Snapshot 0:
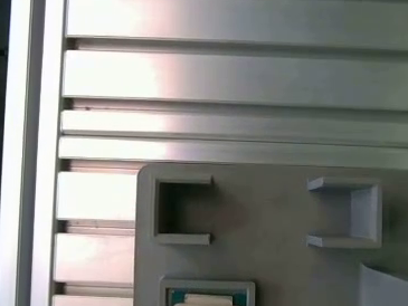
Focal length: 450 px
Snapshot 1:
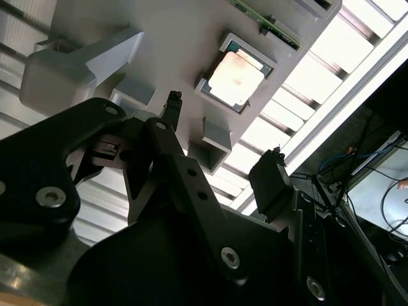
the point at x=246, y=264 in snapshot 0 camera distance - 10.7 in.
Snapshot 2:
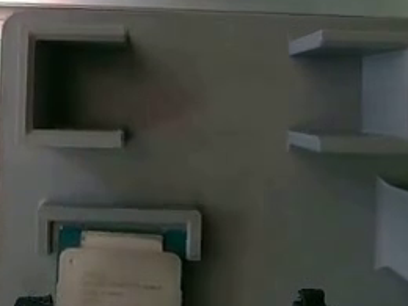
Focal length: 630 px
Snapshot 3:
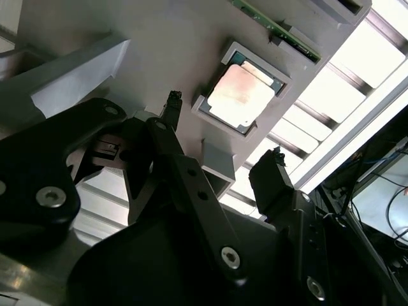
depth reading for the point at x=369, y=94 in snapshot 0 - 11.5 in.
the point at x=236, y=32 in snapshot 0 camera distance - 11.8 in.
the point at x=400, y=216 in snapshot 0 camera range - 10.8 in.
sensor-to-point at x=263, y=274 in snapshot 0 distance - 10.7 in.
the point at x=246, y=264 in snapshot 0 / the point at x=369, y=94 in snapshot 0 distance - 5.4 in.
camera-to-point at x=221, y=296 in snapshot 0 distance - 10.2 in.
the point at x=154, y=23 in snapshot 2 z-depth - 9.0 in.
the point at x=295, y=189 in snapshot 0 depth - 11.0 in.
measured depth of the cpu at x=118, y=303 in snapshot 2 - 8.8 in.
